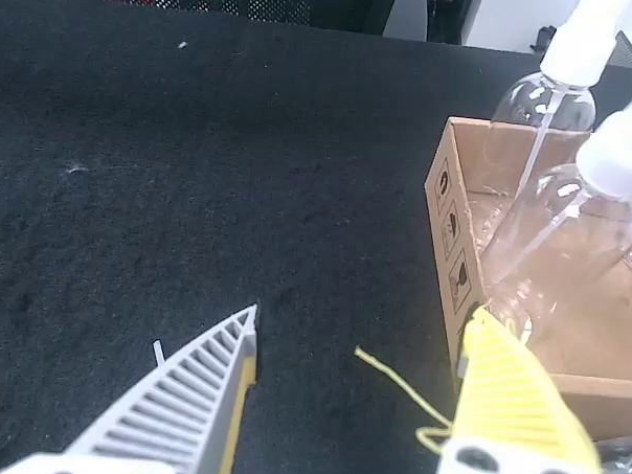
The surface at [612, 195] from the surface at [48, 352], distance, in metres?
Around 0.230 m.
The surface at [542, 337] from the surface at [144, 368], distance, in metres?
Around 0.189 m.
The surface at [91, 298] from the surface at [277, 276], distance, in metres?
Around 0.090 m.
